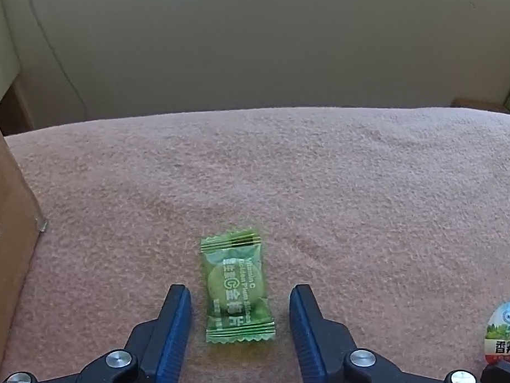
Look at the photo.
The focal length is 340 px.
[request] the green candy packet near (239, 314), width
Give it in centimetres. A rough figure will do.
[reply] ~2 cm
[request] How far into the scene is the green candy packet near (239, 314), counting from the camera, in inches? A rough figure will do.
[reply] ~5 in
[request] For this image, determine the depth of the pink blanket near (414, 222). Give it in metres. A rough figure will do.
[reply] ~0.16 m
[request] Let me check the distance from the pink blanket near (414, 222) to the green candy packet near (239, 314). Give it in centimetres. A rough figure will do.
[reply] ~10 cm
